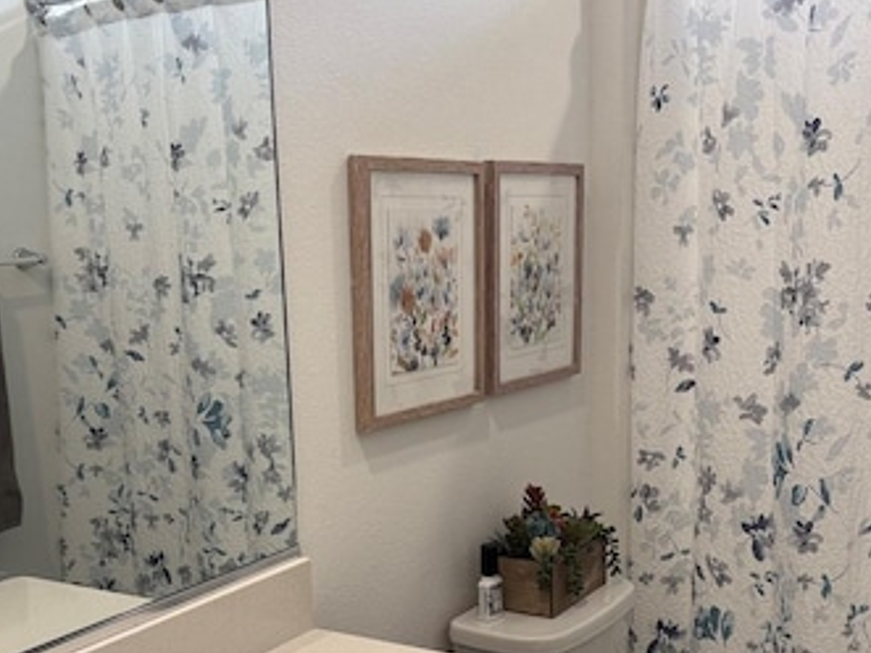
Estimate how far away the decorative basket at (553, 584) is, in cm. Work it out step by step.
Edge pixels: (501, 590), (607, 577)
Physical size: about 17.9 cm
Apparent size = sqrt((607 - 501)^2 + (590 - 577)^2) = 107 px
Focal length: about 1250 px
Depth = focal length * physical size / apparent size = 1250 * 17.9 / 107 = 209.1 cm
